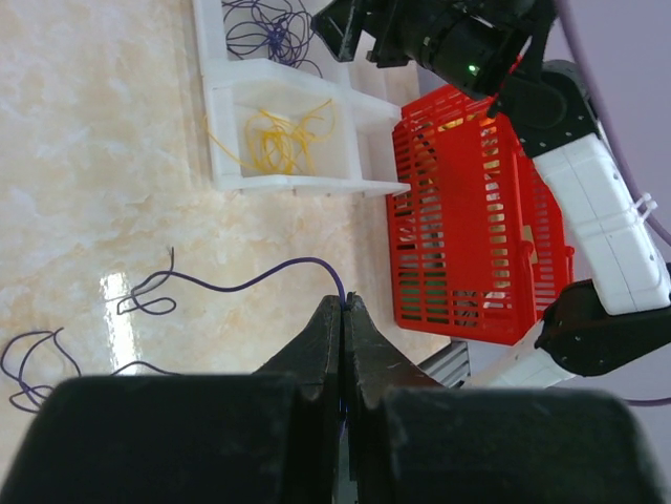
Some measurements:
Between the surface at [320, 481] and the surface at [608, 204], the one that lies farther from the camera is the surface at [608, 204].
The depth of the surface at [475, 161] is 23.8 in.
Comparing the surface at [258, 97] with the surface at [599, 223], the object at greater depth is the surface at [258, 97].
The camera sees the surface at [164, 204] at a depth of 16.0 in.
